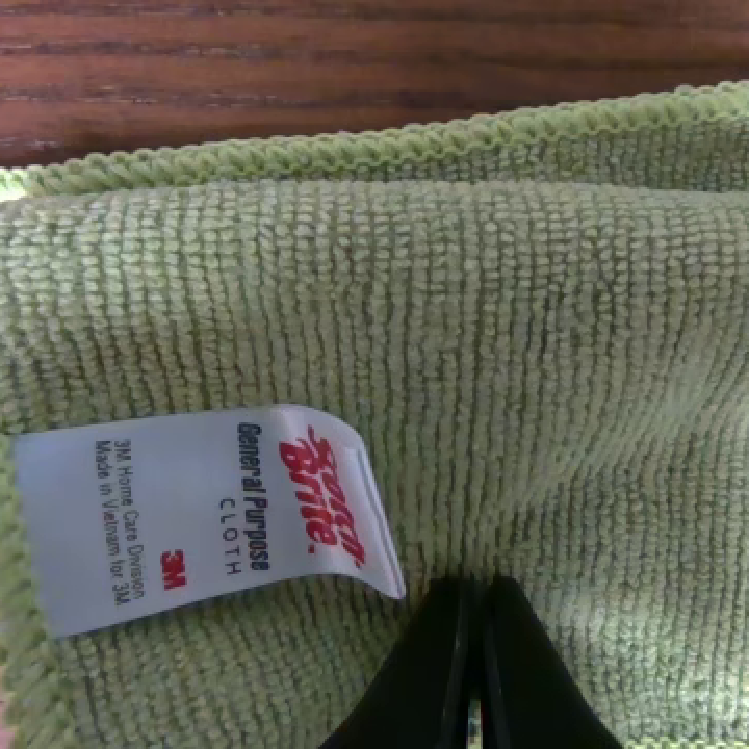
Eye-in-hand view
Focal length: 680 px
Compared with the green cloth at (706, 325), is the white tag further right or left in the photo?
Left
Is the width of the white tag too great for fingers that open to 3.3 centimeters?
No
Ignoring horizontal offset, is the green cloth at (706, 325) down or up from the white tag in the frame?
Up
